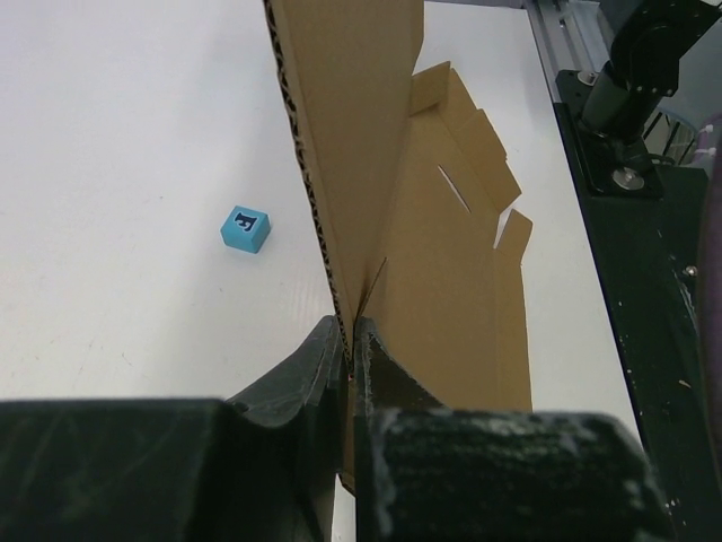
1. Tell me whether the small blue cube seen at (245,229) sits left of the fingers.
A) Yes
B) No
A) Yes
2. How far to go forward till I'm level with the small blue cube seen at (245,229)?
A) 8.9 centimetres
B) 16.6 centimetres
B) 16.6 centimetres
